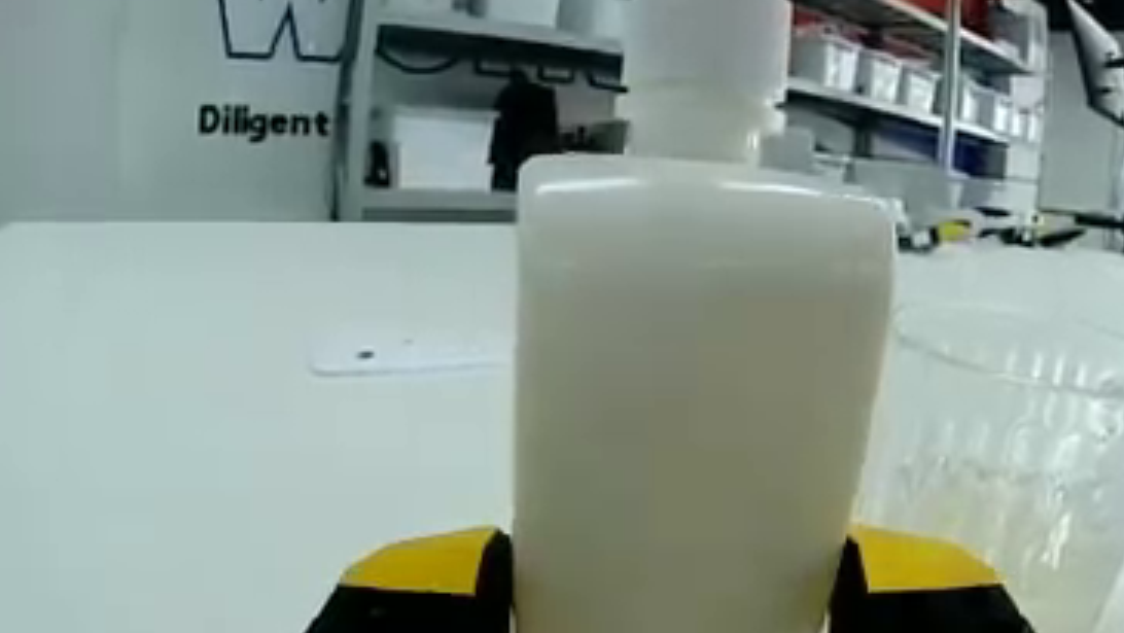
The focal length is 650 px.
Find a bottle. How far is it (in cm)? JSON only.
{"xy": [699, 291], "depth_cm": 8.7}
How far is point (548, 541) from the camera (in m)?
0.093
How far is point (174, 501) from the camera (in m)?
0.161
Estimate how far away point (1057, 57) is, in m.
4.346
